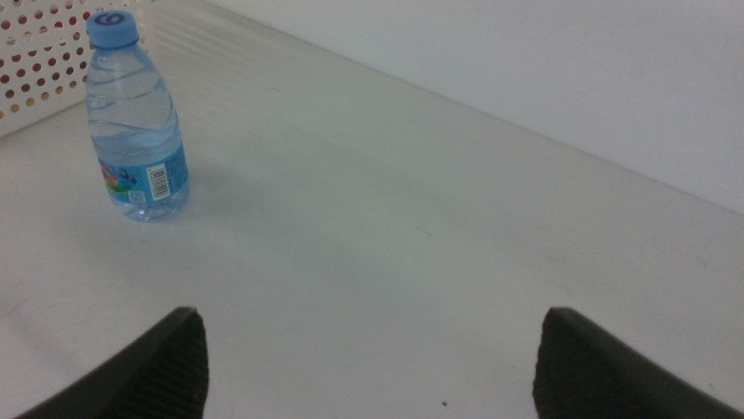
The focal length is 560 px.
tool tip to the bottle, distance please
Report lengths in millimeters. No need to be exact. 342 mm from the fingertips.
